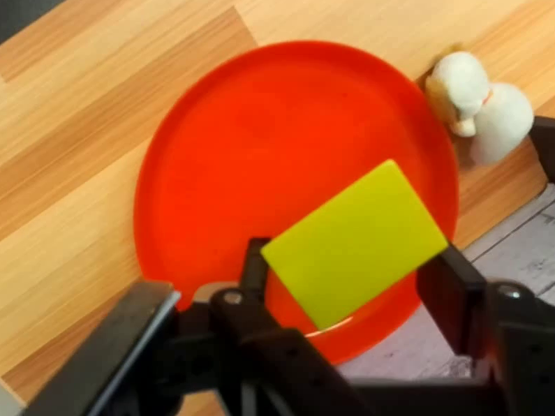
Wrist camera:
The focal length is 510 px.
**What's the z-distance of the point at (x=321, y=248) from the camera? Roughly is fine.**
The camera is 15 centimeters from the point at (x=321, y=248).

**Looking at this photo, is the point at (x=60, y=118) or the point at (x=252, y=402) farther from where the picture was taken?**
The point at (x=60, y=118) is the more distant one.

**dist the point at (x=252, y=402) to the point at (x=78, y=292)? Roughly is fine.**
roughly 21 centimeters

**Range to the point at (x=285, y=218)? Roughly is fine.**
The camera is 29 centimeters from the point at (x=285, y=218).

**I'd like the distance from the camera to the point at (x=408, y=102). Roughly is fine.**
28 centimeters from the camera.

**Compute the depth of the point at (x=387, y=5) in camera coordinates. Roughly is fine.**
I'd say 29 centimeters.

